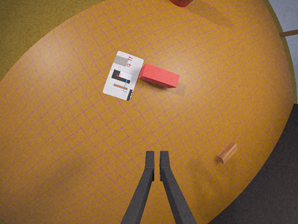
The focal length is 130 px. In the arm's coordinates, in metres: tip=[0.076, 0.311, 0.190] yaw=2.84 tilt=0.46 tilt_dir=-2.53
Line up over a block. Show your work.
Block: at (159, 76)
Spot straight below the gripper: (134, 126)
Offset right in the image ≈ 0.038 m
Offset up in the image ≈ 0.093 m
Image right, in the arm's axes = (cos(yaw), sin(yaw)) = (cos(2.84), sin(2.84)) = (-0.955, 0.297)
Image up, in the arm's axes = (-sin(yaw), cos(yaw)) = (-0.297, -0.955)
Move = offset right · image right + offset up · image up = 0.038 · (-0.955, 0.297) + 0.093 · (-0.297, -0.955) = (-0.064, -0.078) m
New position = tip + move = (0.076, 0.311) + (-0.064, -0.078) = (0.012, 0.233) m
Length of the move = √((-0.064)² + (-0.078)²) = 0.101 m
Lined up before moving (within 0.02 m)? 0.101 ≥ 0.02, so no
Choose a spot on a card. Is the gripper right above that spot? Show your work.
Card: at (123, 76)
Spot straight below the gripper: (134, 126)
Offset right in the image ≈ -0.021 m
Offset up in the image ≈ 0.098 m
Image right, in the arm's axes = (cos(yaw), sin(yaw)) = (cos(2.84), sin(2.84)) = (-0.955, 0.297)
Image up, in the arm's axes = (-sin(yaw), cos(yaw)) = (-0.297, -0.955)
Move = offset right · image right + offset up · image up = -0.021 · (-0.955, 0.297) + 0.098 · (-0.297, -0.955) = (-0.009, -0.100) m
New position = tip + move = (0.076, 0.311) + (-0.009, -0.100) = (0.067, 0.211) m
Length of the move = √((-0.009)² + (-0.100)²) = 0.100 m
Lined up (within 0.02 m)? 0.100 ≥ 0.02, so no
